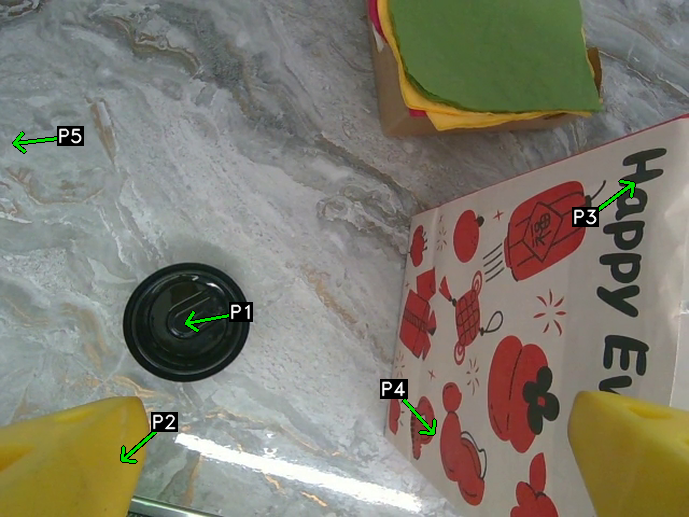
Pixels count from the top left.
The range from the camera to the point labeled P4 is 302 mm.
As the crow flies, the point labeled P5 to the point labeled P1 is 188 mm.
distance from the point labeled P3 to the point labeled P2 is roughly 194 mm
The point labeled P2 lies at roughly 84 mm from the camera.
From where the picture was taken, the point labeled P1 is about 334 mm away.
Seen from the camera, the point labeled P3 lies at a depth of 168 mm.
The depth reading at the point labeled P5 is 317 mm.
